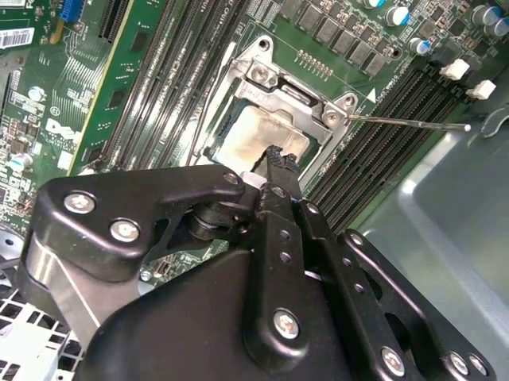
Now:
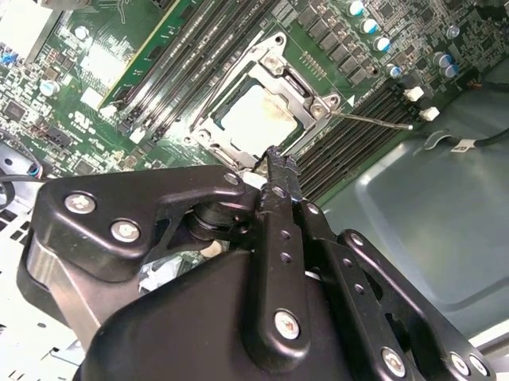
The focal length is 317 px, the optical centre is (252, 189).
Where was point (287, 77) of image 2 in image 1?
[284, 87]
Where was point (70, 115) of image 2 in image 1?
hidden
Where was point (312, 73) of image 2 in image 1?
[314, 74]
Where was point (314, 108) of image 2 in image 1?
[326, 116]
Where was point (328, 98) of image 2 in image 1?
[342, 99]
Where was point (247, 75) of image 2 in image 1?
[234, 96]
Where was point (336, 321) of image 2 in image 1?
on the gripper
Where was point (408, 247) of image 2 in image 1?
[491, 281]
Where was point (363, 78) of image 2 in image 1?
[381, 65]
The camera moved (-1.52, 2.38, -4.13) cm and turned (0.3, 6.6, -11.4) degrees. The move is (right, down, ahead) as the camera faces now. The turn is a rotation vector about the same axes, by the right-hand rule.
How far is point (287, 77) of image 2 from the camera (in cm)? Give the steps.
In image 1: (284, 87)
Lens distortion: small
With the camera's turn undone = (284, 87) rotated by (-0.3, -6.6, 11.4) degrees = (267, 94)
Parallax in x = 267 − 287 = -20 px
Pixels from centre = 267 − 252 = 15 px
Depth = (focal length × move right − pixels from centre × move ahead) ÷ parallax = (317 × (-1.52) − 15 × (-4.13)) ÷ (-20) = (-481.84 − (-61.95)) ÷ (-20) = -419.89 ÷ (-20) = 21.0 cm
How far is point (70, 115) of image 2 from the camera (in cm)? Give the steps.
In image 1: hidden, so can't triangulate
Estimated depth ≈ 22.2 cm
